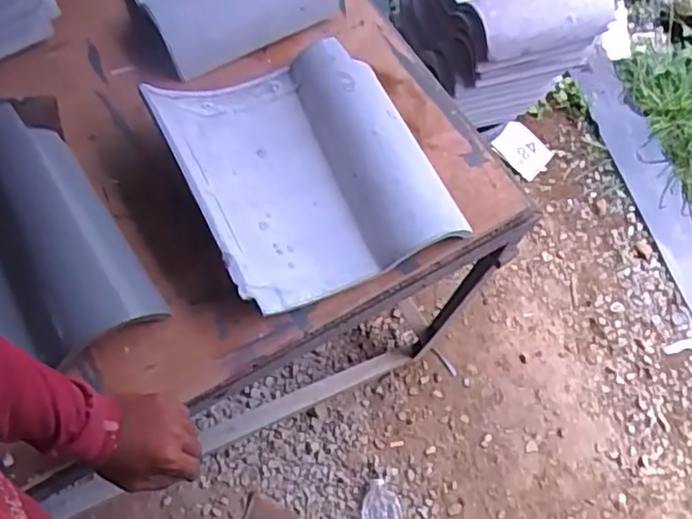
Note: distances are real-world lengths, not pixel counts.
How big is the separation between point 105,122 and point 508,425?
1.122 metres

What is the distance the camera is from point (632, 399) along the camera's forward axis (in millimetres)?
1590

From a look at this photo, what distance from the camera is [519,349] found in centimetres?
162.5

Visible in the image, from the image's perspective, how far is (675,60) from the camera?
201.8 centimetres

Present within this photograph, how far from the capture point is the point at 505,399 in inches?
61.47

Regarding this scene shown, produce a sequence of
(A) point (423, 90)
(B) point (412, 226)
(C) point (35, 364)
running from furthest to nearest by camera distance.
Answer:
(A) point (423, 90)
(B) point (412, 226)
(C) point (35, 364)

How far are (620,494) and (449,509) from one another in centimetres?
40.2

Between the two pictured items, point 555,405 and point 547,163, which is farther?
point 547,163

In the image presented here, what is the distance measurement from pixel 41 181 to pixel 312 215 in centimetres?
32.5

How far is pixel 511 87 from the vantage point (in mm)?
1342

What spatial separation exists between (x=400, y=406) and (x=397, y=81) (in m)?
0.846

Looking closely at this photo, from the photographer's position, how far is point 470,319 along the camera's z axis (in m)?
1.642

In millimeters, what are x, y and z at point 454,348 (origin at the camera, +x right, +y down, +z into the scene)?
(267, 219, 1606)

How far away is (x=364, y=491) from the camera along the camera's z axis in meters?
1.440

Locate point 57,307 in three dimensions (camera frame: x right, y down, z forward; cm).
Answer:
(-32.6, 5.4, 73.5)

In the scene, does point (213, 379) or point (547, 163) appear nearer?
point (213, 379)

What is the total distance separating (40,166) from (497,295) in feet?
3.916

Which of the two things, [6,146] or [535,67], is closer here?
[6,146]

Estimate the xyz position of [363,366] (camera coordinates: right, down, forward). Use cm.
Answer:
(4.0, 23.6, 143.4)

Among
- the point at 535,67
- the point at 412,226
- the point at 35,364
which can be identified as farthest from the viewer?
the point at 535,67

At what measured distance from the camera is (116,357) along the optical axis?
0.731m

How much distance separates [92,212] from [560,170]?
144.1cm

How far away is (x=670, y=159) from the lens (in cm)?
189.7
